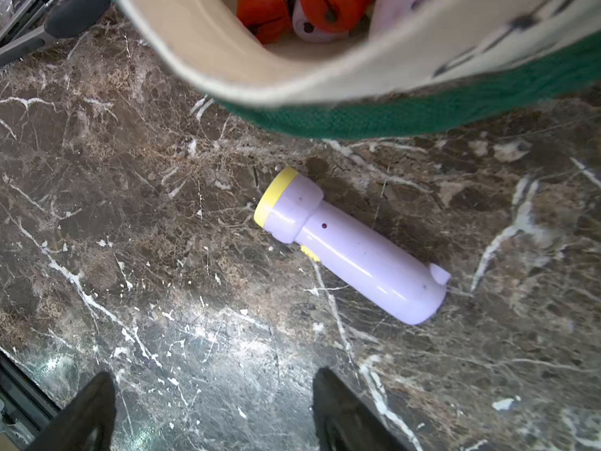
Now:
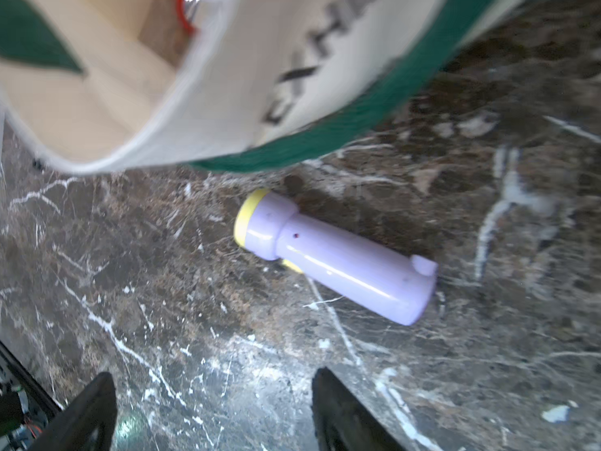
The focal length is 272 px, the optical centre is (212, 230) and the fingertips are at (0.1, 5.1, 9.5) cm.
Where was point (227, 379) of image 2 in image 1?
[212, 347]
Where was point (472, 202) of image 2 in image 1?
[486, 222]
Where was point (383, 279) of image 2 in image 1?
[404, 283]
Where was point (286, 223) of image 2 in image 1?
[315, 210]
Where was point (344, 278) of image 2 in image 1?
[366, 276]
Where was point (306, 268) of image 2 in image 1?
[326, 259]
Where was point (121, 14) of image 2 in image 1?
out of view
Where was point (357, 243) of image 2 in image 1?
[383, 244]
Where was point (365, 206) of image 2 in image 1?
[386, 205]
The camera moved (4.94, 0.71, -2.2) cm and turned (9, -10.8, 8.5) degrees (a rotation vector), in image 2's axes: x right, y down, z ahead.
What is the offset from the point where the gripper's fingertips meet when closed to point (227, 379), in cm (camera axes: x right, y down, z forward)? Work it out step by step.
Match in image 1: (212, 347)
Lens distortion: small
Without the rotation = (212, 347) rotated by (-9, 10.8, -8.5) degrees = (289, 400)
Shift in x = 289 − 227 = 62 px
Pixels from centre = 289 − 212 = 77 px
Depth = (focal length × move right − pixels from centre × move ahead) / shift = (272 × 4.94 − 77 × (-2.2)) / 62 = (1343.68 − (-169.4)) / 62 = 1513.08 / 62 = 24.4 cm
Right of the camera ≈ 1.4 cm
Down from the camera ≈ 12.4 cm
Offset = (right, down, depth) − fingertips = (1.4, 12.4, 24.4) − (0.1, 5.1, 9.5) = (1.3, 7.3, 14.9) cm
Is that point where the fingertips would close? no
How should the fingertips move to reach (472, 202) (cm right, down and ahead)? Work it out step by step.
Match in image 1: (486, 222)
Lens distortion: small
Without the rotation = (486, 222) rotated by (-9, 10.8, -8.5) degrees = (611, 213)
Shift in x = 611 − 472 = 139 px
Pixels from centre = 611 − 212 = 399 px
Depth = (focal length × move right − pixels from centre × move ahead) / shift = (272 × 4.94 − 399 × (-2.2)) / 139 = (1343.68 − (-877.8)) / 139 = 2221.48 / 139 = 16.0 cm
Right of the camera = (x − centre x) × depth / focal length = (472 − 212) × 16.0 / 272 = 15.3 cm
Down from the camera = (y − centre y) × depth / focal length = (202 − 230) × 16.0 / 272 = -1.6 cm
Offset = (right, down, depth) − fingertips = (15.3, -1.6, 16.0) − (0.1, 5.1, 9.5) = (15.2, -6.7, 6.5) cm
Is that point where the fingertips would close? no
